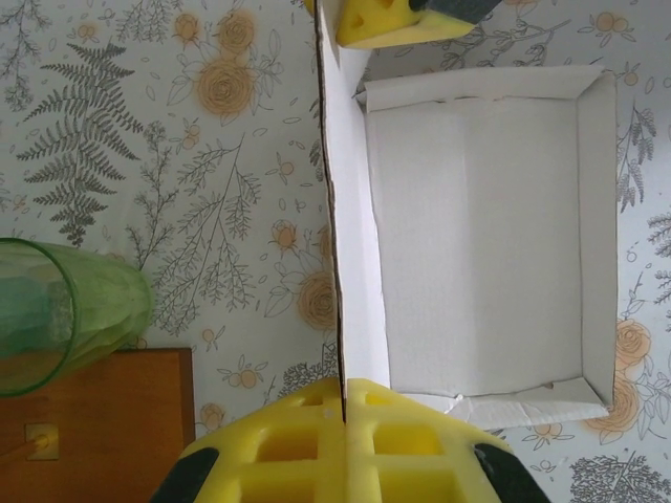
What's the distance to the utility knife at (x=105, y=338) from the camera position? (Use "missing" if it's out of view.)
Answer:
missing
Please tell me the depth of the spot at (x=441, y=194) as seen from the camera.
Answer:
10 inches.
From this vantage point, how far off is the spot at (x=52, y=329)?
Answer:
11 inches.
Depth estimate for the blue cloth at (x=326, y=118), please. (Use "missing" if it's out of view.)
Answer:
missing
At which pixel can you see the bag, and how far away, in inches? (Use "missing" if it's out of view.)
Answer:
missing
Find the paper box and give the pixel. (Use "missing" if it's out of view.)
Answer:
(x=482, y=232)
